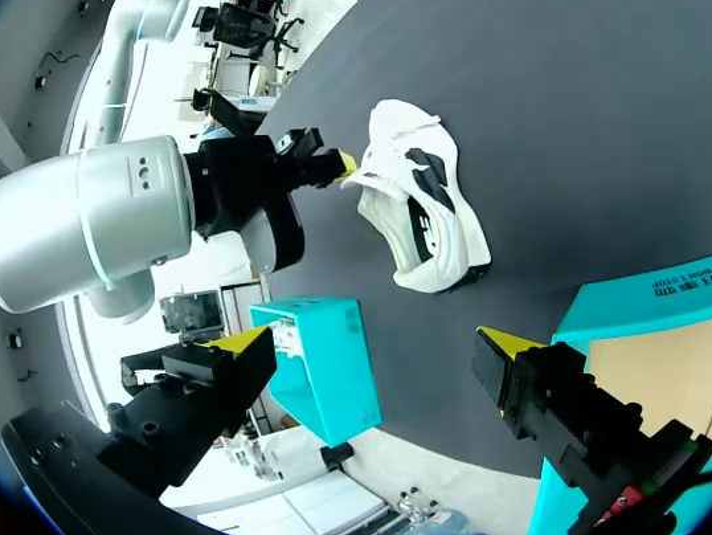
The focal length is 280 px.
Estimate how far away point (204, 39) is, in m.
2.751
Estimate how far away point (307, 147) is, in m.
0.213
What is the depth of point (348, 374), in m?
0.498
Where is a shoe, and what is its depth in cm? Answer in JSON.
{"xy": [418, 199], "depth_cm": 30.7}
